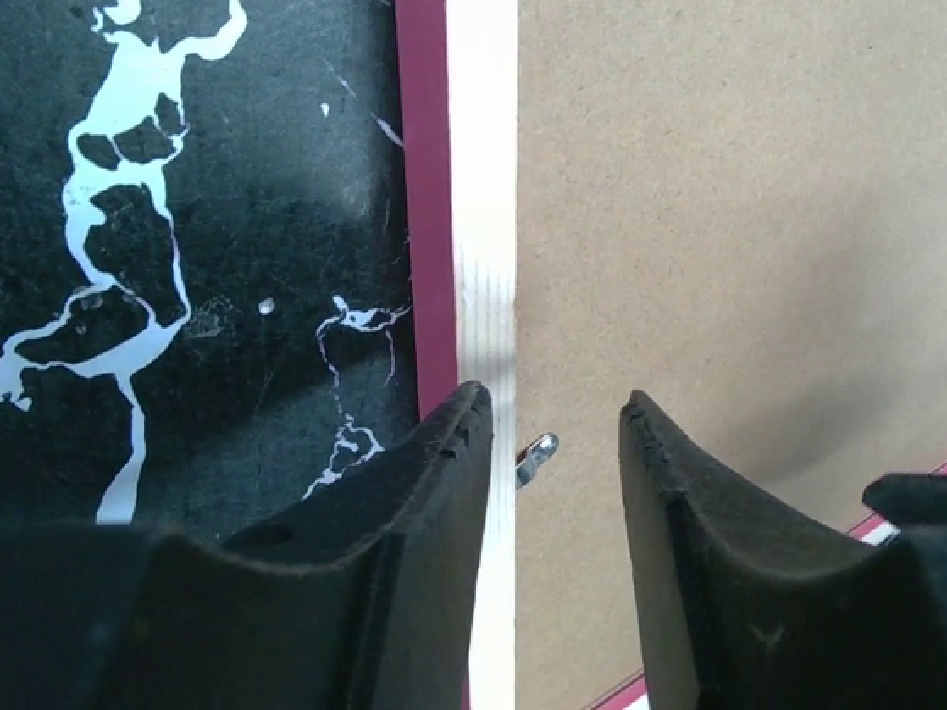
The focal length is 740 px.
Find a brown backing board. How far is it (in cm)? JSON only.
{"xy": [808, 61], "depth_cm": 19.5}
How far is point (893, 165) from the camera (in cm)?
24.2
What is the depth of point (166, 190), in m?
0.122
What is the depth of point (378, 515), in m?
0.081
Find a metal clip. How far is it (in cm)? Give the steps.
Pixel: (539, 451)
Edges: (517, 475), (557, 435)
Apparent size = √((557 − 517)² + (475 − 435)²) = 57 px
Physical size ≈ 1.4 cm
Depth = focal length × physical size / apparent size = 740 × 1.4 / 57 = 18.2 cm
